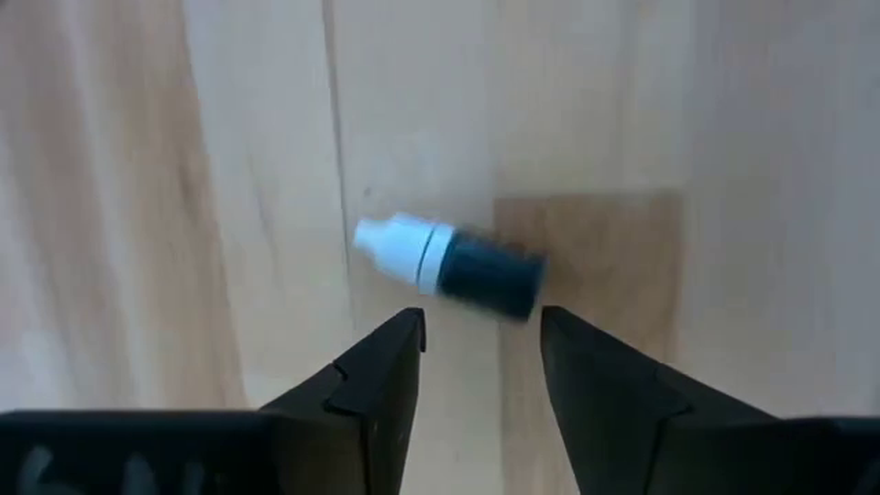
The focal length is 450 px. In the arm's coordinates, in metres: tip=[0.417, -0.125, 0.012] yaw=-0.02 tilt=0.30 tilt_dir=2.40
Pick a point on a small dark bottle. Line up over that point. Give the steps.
Small dark bottle: pixel (462, 267)
Where the gripper would land: (492, 310)
Offset right in the image ≈ -0.005 m
Offset up in the image ≈ 0.015 m
Image right, in the arm's axes = (cos(yaw), sin(yaw)) = (cos(-0.02), sin(-0.02)) = (1.000, -0.020)
Image up, in the arm's axes = (-sin(yaw), cos(yaw)) = (0.020, 1.000)
Move = offset right * image right + offset up * image up = -0.005 * (1.000, -0.020) + 0.015 * (0.020, 1.000) = (-0.005, 0.015) m
Target = tip + move = (0.417, -0.125) + (-0.005, 0.015) = (0.412, -0.110) m
Distance to move = sqrt((-0.005)^2 + 0.015^2) = 0.016 m
Lined up before moving (within 0.02 m)? 0.016 < 0.02, so yes
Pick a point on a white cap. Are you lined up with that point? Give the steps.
White cap: pixel (404, 241)
Where the gripper would land: (492, 310)
Offset right in the image ≈ -0.020 m
Offset up in the image ≈ 0.021 m
Image right, in the arm's axes = (cos(yaw), sin(yaw)) = (cos(-0.02), sin(-0.02)) = (1.000, -0.020)
Image up, in the arm's axes = (-sin(yaw), cos(yaw)) = (0.020, 1.000)
Move = offset right * image right + offset up * image up = -0.020 * (1.000, -0.020) + 0.021 * (0.020, 1.000) = (-0.020, 0.021) m
Target = tip + move = (0.417, -0.125) + (-0.020, 0.021) = (0.397, -0.104) m
Distance to move = sqrt((-0.020)^2 + 0.021^2) = 0.029 m
Lined up (within 0.02 m)? 0.029 >= 0.02, so no
